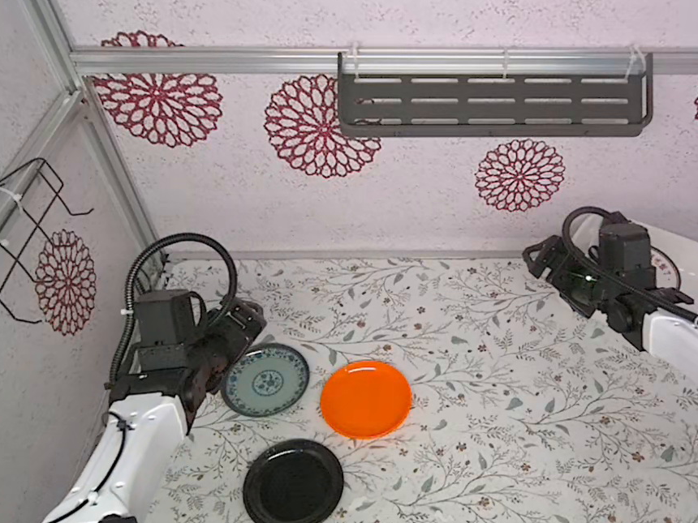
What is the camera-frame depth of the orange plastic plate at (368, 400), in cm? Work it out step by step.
Real size ≈ 14.1 cm
Edges: (368, 360), (368, 440)
Apparent size = 440 - 360 = 80 px
Focal length ≈ 600 px
Depth = focal length · real size / apparent size = 600 · 14.1 / 80 = 105.8 cm
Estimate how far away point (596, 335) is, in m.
1.115
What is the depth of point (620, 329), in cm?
72.9
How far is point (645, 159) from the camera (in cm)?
113.3
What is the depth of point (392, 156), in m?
1.128
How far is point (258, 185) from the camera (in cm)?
115.7
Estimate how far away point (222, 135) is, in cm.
107.0
